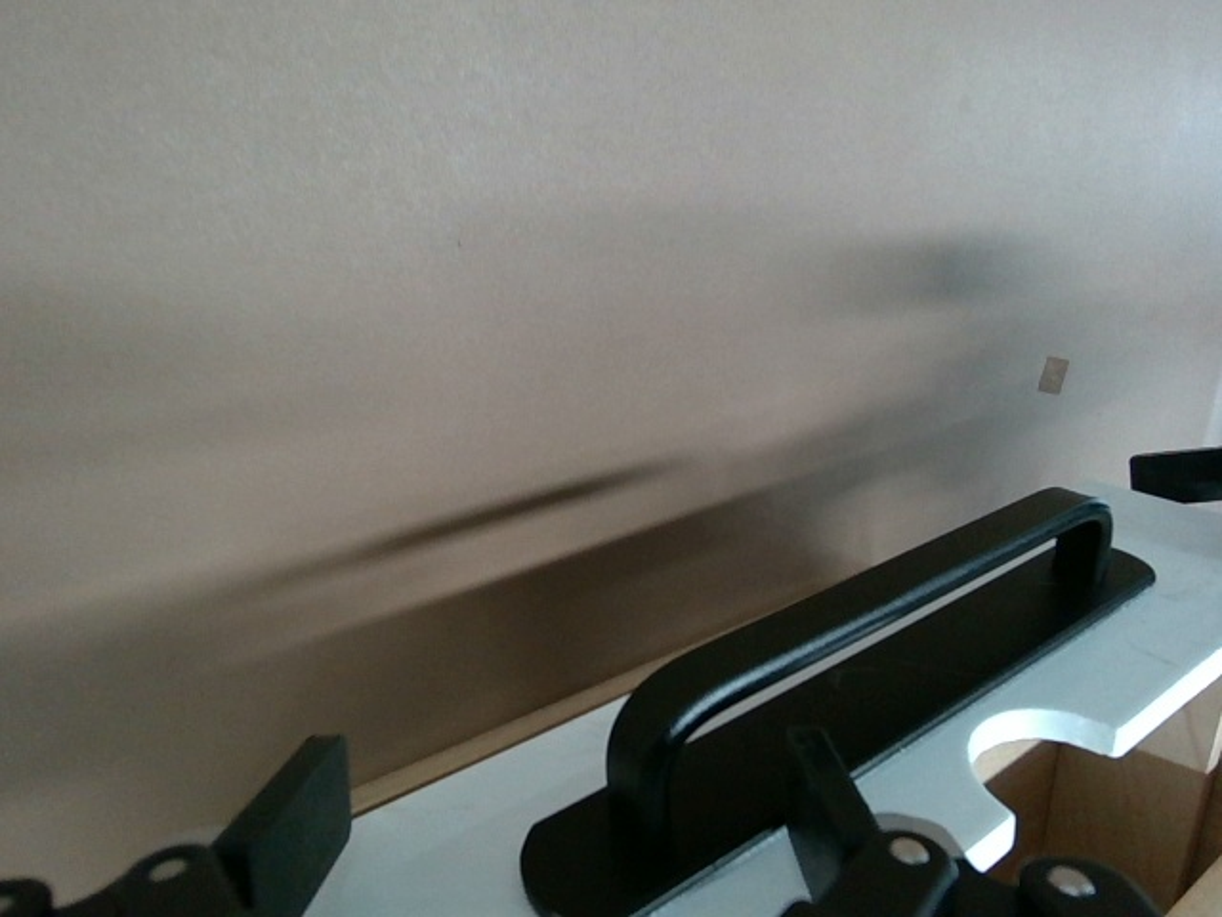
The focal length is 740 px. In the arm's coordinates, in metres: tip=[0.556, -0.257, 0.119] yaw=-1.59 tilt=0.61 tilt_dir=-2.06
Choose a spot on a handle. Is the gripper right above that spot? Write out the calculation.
Handle: at (728, 669)
Spot straight below the gripper: (402, 542)
Offset right in the picture: about 0.036 m
Offset up in the picture: about 0.014 m, after correcting for the viewing angle (in raw pixels, the point is below the landing spot)
Picture right, in the arm's axes = (cos(yaw), sin(yaw)) = (cos(-1.59), sin(-1.59)) = (-0.019, -1.000)
Picture up, in the arm's axes = (-sin(yaw), cos(yaw)) = (1.000, -0.019)
Move = offset right * picture right + offset up * picture up = 0.036 * (-0.019, -1.000) + 0.014 * (1.000, -0.019) = (0.013, -0.036) m
Target = tip + move = (0.556, -0.257) + (0.013, -0.036) = (0.569, -0.293) m
Length of the move = sqrt(0.013^2 + (-0.036)^2) = 0.038 m
Lined up (within 0.02 m)? 0.038 >= 0.02, so no
